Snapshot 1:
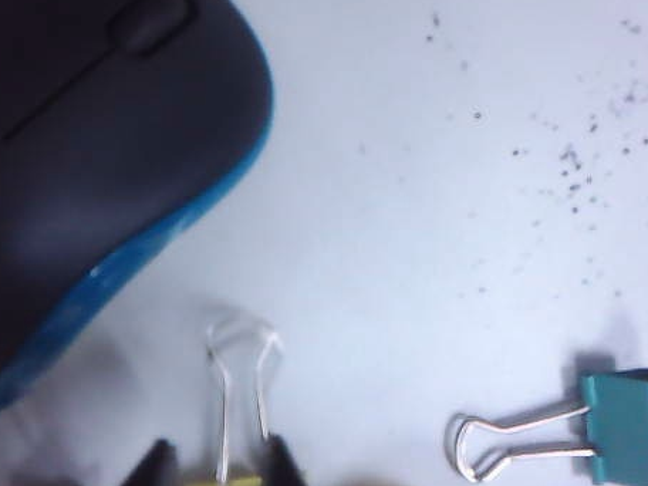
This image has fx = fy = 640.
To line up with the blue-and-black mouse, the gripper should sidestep left.
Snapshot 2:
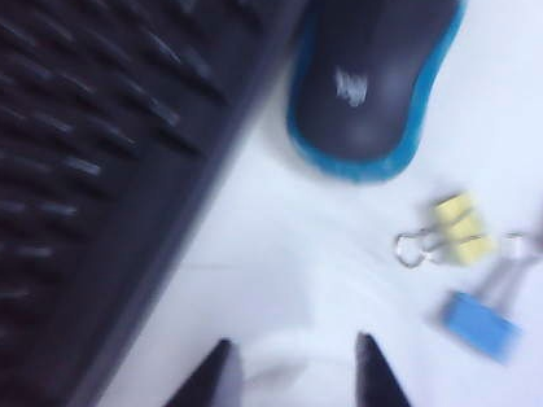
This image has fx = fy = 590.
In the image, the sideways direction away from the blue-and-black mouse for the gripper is left.
